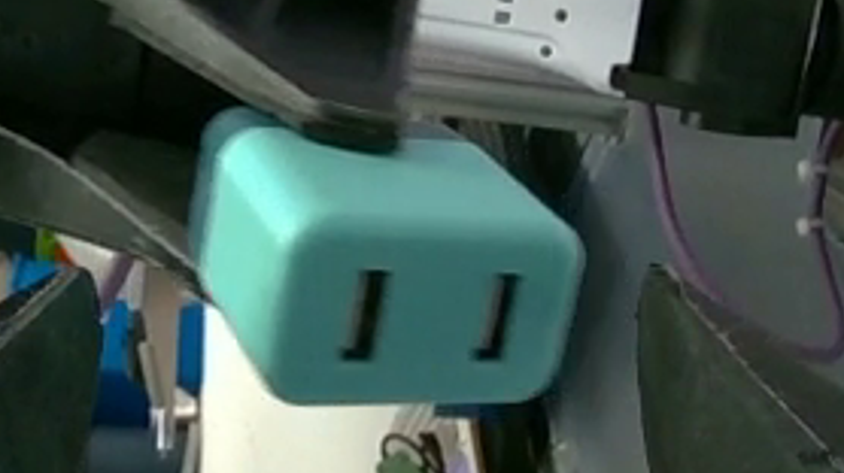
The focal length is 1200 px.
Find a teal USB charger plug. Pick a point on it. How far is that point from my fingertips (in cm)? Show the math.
Where the fingertips would meet: at (363, 288), depth ~ 14.9 cm
Teal USB charger plug: at (405, 274), depth ~ 14.0 cm
Ahead = object depth - fingertip depth = 14.0 - 14.9 = -0.9 cm
Right of the fingertips ~ 0.5 cm
Down from the fingertips ~ -0.3 cm
Straight-line distance = sqrt(ahead**2 + right**2 + down**2) = sqrt((-0.9)**2 + 0.5**2 + (-0.3)**2) = 1.1 cm
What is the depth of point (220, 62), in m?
0.17
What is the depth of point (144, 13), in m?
0.19
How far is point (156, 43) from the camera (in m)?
0.19
